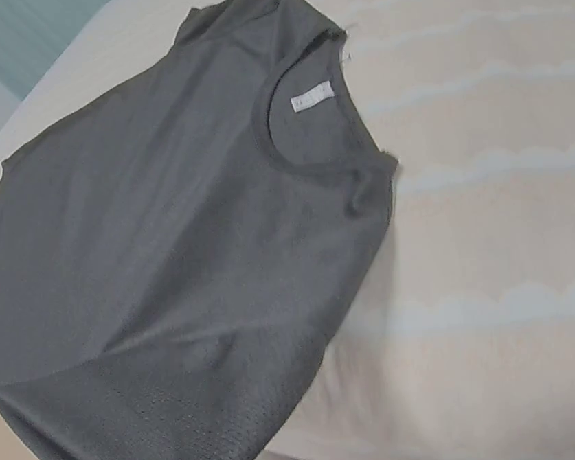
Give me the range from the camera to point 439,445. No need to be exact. It's about 6 inches away.
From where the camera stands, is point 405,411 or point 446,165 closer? It's point 405,411.
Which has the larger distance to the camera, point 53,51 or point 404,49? Point 53,51 is further.
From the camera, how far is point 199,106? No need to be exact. I'd say 13 inches.
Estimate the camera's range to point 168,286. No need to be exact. The camera is 8 inches from point 168,286.
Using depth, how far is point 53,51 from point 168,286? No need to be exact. approx 96 inches
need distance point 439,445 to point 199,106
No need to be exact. 13 inches
